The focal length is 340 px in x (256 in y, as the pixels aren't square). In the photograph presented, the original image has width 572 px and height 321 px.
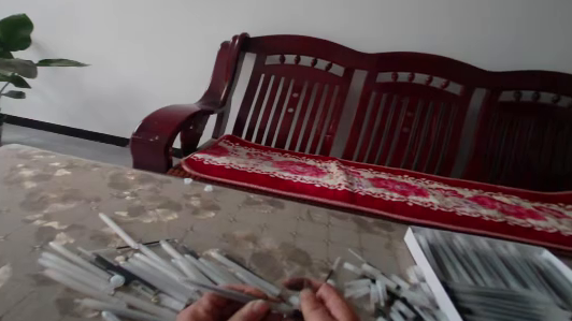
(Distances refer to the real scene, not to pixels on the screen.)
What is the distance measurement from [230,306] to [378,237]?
1.213ft

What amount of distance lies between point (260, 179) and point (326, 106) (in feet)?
1.989

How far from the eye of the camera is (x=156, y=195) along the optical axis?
677 mm

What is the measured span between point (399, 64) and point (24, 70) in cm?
156.0

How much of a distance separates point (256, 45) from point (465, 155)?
109.9 centimetres

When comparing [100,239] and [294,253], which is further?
[294,253]

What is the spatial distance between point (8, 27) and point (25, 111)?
1.722 feet

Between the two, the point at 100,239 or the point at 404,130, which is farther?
the point at 404,130

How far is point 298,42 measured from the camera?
1378 millimetres

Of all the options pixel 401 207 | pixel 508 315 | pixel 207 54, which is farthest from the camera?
pixel 207 54

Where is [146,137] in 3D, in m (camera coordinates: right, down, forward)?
(-0.414, -0.098, 0.989)

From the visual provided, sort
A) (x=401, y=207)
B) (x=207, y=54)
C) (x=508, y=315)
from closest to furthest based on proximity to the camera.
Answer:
(x=508, y=315) → (x=401, y=207) → (x=207, y=54)

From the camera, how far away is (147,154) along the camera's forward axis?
1014 millimetres

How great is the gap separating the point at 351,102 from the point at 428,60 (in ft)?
1.355

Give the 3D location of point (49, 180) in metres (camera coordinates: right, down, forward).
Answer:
(-0.454, 0.046, 0.659)

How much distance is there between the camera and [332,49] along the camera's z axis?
1397 mm

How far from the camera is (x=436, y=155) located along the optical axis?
1.491m

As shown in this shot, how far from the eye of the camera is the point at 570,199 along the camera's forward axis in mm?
1459

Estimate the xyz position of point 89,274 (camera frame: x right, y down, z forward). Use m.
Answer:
(-0.250, 0.184, 0.469)

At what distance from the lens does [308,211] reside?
28.40 inches

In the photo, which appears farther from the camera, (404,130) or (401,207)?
(404,130)

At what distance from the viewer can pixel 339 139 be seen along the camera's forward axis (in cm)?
147.4

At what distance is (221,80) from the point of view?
1439mm
